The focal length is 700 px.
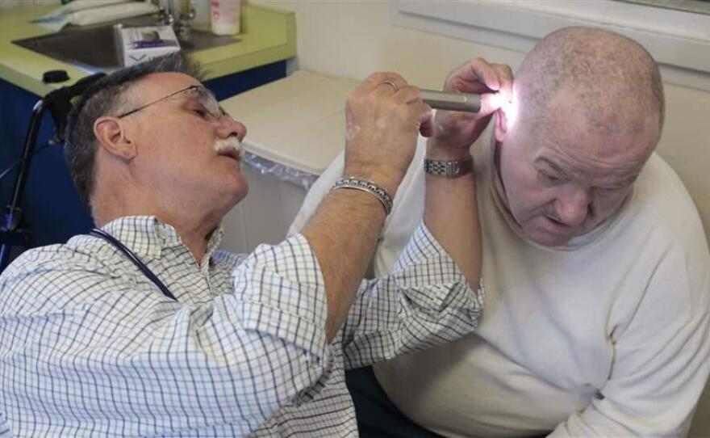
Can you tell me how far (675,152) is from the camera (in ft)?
5.14

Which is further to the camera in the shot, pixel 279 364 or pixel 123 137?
pixel 123 137

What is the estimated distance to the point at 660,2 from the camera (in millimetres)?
1514

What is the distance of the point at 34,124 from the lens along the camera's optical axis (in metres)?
1.80

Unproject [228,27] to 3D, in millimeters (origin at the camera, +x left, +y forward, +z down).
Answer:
(426, 2365, -646)

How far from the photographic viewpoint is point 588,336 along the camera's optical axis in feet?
3.93

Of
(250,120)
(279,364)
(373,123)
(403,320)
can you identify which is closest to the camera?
(279,364)

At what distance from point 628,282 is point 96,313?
827 millimetres

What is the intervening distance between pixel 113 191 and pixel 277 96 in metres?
1.00

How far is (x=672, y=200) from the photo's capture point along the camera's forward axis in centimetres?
117

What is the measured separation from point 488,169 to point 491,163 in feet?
0.08

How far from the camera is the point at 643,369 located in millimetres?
1150

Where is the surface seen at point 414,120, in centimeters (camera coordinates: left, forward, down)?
(-9, 108, -15)

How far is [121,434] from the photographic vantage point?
3.13ft

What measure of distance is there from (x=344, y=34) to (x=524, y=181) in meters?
1.20

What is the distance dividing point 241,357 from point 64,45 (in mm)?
1940

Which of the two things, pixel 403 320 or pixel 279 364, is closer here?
pixel 279 364

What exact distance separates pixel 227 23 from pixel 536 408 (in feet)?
5.40

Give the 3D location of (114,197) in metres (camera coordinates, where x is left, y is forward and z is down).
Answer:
(0.42, 1.23, -0.04)

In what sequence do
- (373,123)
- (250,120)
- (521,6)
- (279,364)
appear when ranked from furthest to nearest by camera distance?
(250,120) → (521,6) → (373,123) → (279,364)

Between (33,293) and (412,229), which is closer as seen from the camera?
(33,293)

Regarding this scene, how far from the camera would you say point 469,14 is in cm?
178

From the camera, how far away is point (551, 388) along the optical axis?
1284mm
